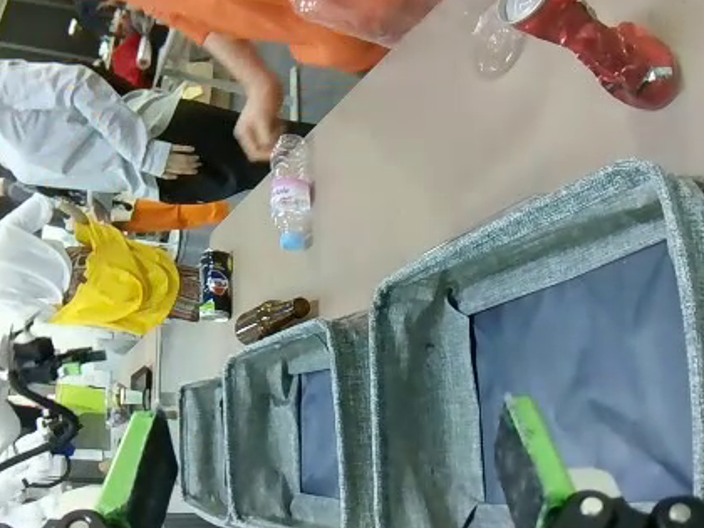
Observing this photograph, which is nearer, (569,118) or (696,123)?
(696,123)

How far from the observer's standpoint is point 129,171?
1406mm

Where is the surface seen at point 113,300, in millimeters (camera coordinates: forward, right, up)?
(2496, -1035, -162)

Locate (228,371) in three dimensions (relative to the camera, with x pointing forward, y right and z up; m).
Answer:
(0.765, -0.158, -0.139)

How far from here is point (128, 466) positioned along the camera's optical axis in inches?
4.44

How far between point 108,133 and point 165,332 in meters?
1.49

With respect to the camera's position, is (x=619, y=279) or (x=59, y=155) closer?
(x=619, y=279)

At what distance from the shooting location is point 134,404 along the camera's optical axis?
7.675ft

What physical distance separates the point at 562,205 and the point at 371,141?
39.8 centimetres

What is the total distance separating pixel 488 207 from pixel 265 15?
392mm

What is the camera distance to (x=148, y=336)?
255.2 centimetres

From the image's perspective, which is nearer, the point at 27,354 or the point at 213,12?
the point at 213,12

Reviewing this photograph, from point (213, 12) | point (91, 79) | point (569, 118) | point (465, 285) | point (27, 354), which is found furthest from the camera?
point (91, 79)

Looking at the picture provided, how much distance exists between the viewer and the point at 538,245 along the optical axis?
1.355 ft

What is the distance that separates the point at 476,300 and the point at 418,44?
1.023 ft

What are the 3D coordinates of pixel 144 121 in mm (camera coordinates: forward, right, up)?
(1356, -489, 339)

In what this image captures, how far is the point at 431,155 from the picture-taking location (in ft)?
1.98

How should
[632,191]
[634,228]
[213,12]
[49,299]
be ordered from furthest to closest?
[49,299], [213,12], [634,228], [632,191]

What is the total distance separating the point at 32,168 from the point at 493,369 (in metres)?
1.26

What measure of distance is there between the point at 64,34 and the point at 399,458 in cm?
461.0

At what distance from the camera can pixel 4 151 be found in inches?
51.26

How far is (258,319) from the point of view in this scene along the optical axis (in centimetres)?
84.8

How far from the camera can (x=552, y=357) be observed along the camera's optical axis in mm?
425
